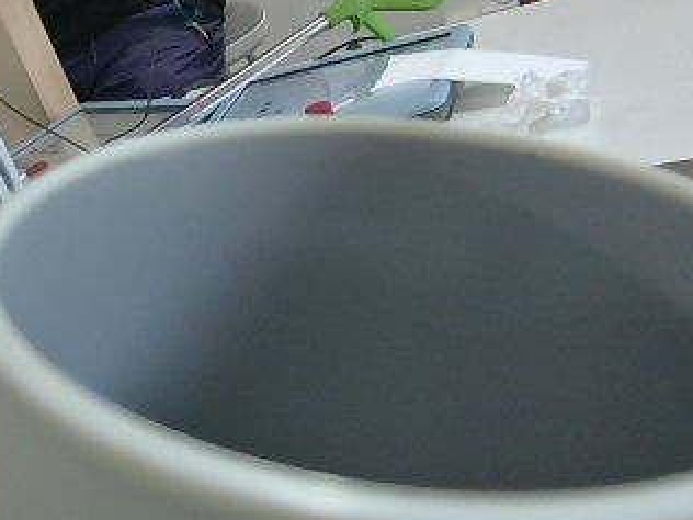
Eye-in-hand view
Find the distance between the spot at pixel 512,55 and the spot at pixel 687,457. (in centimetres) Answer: 95.6 cm
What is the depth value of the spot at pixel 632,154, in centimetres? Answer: 82.3 cm
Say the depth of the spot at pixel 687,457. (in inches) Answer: 5.0 in
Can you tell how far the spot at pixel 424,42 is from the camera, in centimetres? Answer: 113.6 cm
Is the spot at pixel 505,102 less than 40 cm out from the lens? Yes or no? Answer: No
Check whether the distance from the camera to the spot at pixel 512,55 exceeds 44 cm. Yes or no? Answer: Yes
